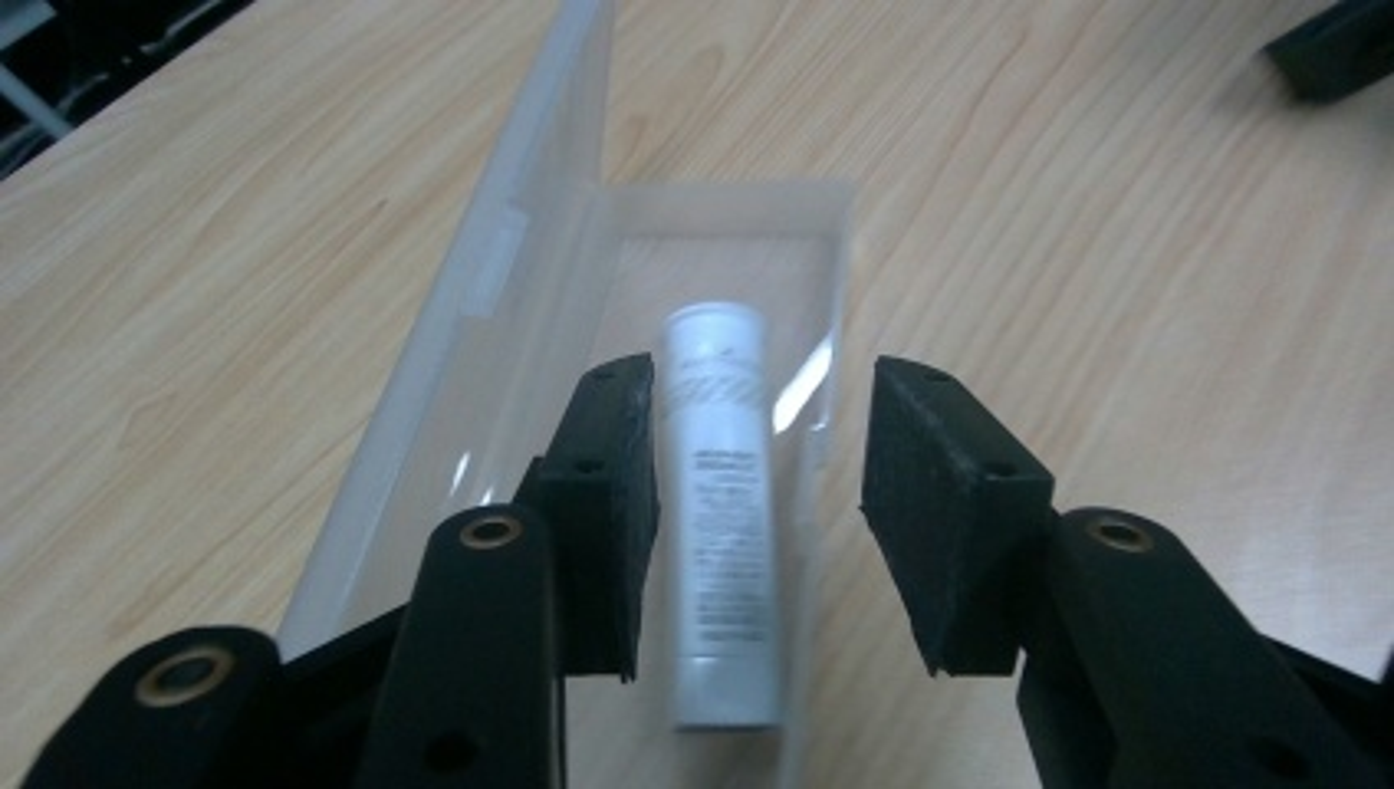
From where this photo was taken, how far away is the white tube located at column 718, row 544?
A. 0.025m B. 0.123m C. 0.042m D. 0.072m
B
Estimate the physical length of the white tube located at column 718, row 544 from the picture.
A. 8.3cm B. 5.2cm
A
